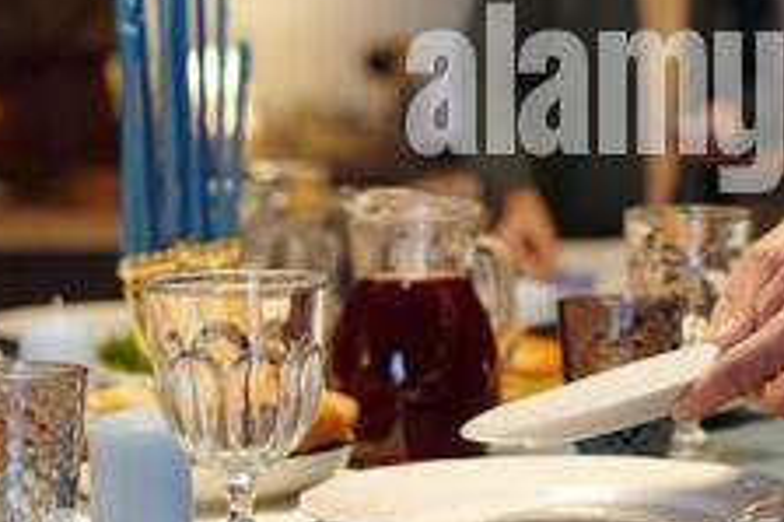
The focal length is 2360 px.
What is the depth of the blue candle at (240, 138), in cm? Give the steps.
Edge pixels: (245, 39), (231, 235)
Actual size ≈ 12.9 cm
Apparent size = sqrt((245 - 231)^2 + (235 - 39)^2) = 196 px
Distance = focal length * actual size / apparent size = 2360 * 12.9 / 196 = 155.3 cm
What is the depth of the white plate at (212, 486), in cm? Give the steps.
Edge pixels: (81, 488), (342, 469)
Actual size ≈ 12.7 cm
Apparent size = sqrt((342 - 81)^2 + (488 - 469)^2) = 262 px
Distance = focal length * actual size / apparent size = 2360 * 12.7 / 262 = 114.4 cm
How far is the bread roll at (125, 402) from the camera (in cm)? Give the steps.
Edge pixels: (86, 404), (154, 394)
Actual size ≈ 3.6 cm
Apparent size = sqrt((154 - 86)^2 + (404 - 394)^2) = 69 px
Distance = focal length * actual size / apparent size = 2360 * 3.6 / 69 = 123.1 cm
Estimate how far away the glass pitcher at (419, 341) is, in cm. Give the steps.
Edge pixels: (421, 188), (410, 460)
Actual size ≈ 14.2 cm
Apparent size = sqrt((421 - 410)^2 + (460 - 188)^2) = 272 px
Distance = focal length * actual size / apparent size = 2360 * 14.2 / 272 = 123.2 cm
